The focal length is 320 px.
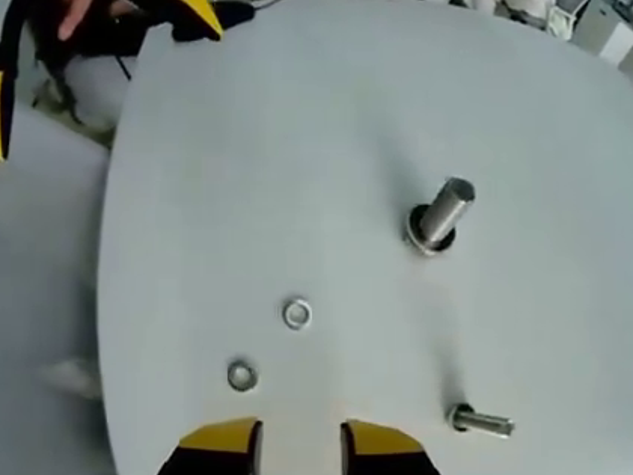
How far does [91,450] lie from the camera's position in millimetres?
148

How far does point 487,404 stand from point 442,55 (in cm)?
37.4

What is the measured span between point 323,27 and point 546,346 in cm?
40.6

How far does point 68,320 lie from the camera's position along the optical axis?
0.185 meters

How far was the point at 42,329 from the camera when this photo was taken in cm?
16.7

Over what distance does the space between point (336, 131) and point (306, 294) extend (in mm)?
141

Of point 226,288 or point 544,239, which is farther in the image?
point 544,239

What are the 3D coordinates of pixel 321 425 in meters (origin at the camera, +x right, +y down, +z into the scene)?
(0.005, 0.112, 0.167)

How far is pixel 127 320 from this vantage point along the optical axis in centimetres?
19.0

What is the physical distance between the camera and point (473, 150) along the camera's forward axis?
0.859 feet

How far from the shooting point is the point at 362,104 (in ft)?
0.908

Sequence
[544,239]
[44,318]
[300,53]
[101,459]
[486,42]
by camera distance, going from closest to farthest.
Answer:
[101,459]
[44,318]
[544,239]
[300,53]
[486,42]

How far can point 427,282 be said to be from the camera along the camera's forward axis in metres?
0.208

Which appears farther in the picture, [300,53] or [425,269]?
[300,53]

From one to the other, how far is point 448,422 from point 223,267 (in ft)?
0.599

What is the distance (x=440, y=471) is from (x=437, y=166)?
22.8 centimetres

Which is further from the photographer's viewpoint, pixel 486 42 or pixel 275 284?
pixel 486 42

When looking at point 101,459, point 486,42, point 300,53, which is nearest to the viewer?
point 101,459

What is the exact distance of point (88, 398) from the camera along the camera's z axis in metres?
0.166

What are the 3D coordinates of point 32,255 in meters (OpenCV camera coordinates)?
(-0.220, 0.004, 0.177)

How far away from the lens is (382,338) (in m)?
0.191

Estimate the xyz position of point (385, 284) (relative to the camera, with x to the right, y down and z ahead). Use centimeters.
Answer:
(4.5, 3.0, 20.6)

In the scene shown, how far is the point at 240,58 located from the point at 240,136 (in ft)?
0.419
